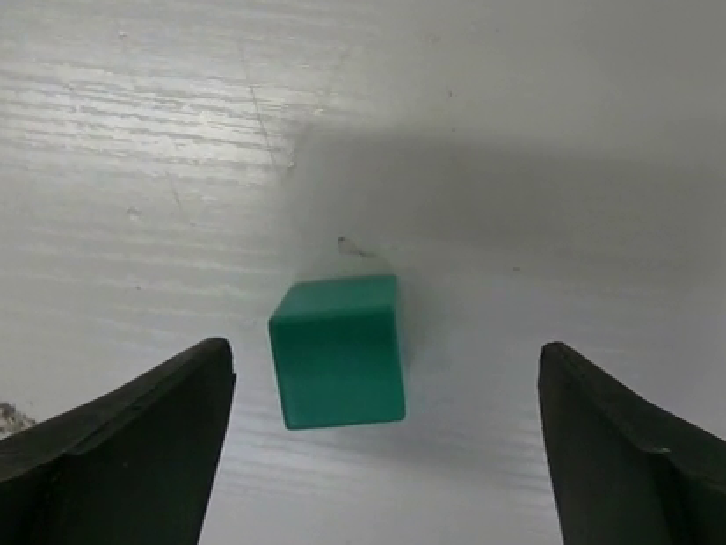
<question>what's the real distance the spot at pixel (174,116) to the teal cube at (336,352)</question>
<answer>74 mm</answer>
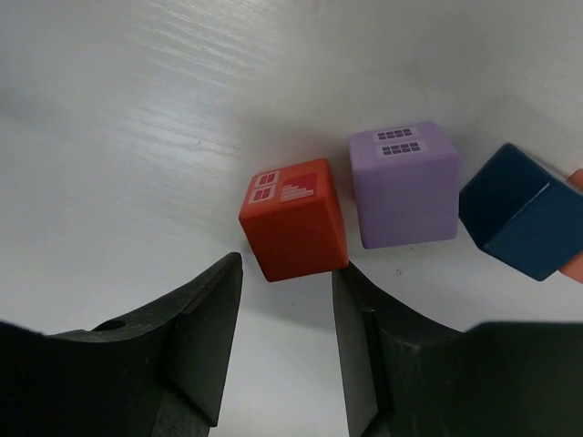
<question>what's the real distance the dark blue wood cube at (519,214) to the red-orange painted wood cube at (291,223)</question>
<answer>69 mm</answer>
